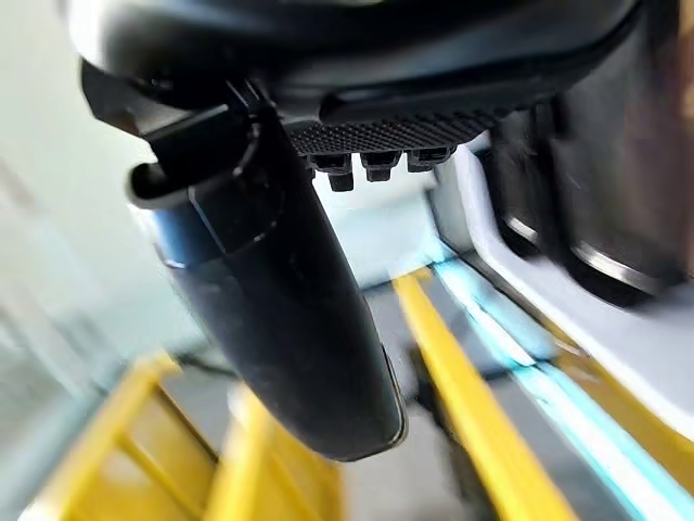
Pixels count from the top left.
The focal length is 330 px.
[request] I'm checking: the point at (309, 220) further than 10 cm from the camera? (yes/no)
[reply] no
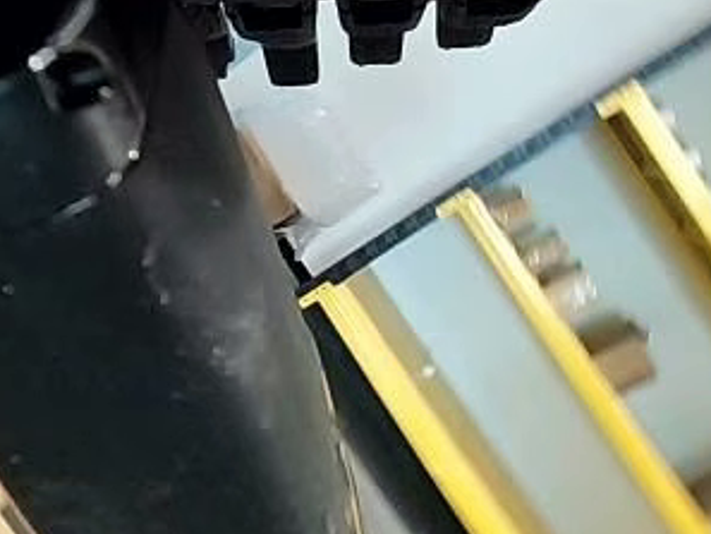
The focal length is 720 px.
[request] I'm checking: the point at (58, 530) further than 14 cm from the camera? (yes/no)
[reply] no
